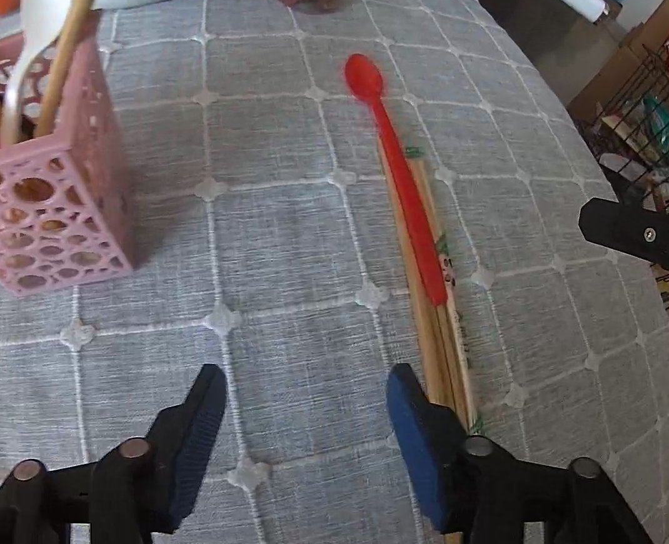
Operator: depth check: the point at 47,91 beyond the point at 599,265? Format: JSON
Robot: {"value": false}
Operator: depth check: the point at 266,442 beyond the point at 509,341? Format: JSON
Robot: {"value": false}
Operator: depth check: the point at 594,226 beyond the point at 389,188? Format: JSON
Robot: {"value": false}
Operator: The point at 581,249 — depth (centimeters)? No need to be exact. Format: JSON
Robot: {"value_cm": 25}
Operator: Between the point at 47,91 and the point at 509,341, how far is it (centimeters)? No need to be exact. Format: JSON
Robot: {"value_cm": 25}
